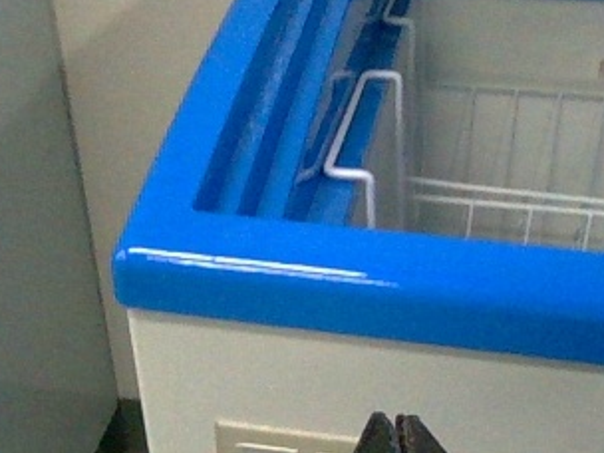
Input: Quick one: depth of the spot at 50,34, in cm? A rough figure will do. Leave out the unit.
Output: 85
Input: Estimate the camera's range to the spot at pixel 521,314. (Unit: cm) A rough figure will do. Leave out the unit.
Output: 23
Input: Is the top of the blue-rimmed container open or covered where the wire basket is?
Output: Open
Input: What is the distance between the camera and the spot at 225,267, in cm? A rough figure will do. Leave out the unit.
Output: 25
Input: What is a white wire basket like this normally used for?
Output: Holding and sorting items
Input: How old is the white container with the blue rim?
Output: The photo can't show how old it is.
